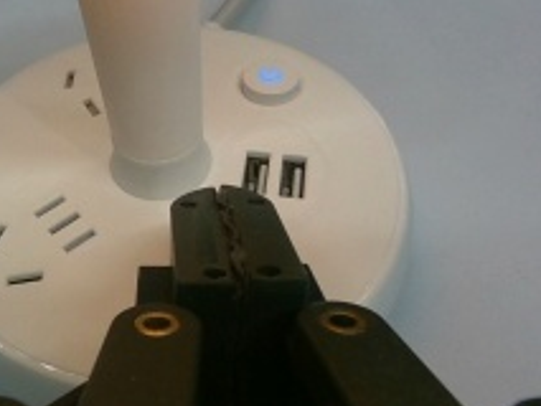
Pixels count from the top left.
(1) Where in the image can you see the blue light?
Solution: <270, 79>
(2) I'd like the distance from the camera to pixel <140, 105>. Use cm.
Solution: 11.0 cm
